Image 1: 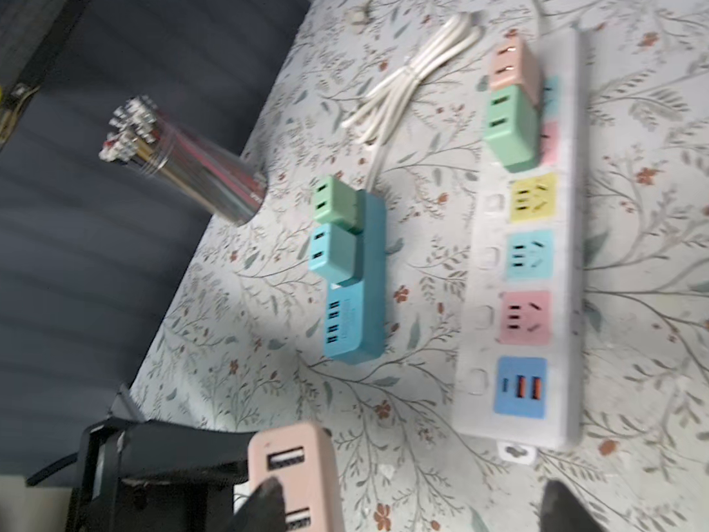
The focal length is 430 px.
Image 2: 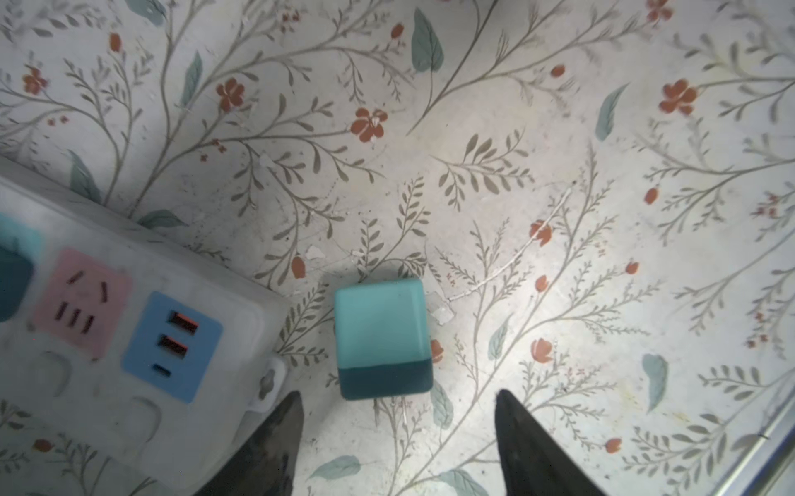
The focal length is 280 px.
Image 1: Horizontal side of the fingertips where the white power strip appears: right
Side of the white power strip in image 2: left.
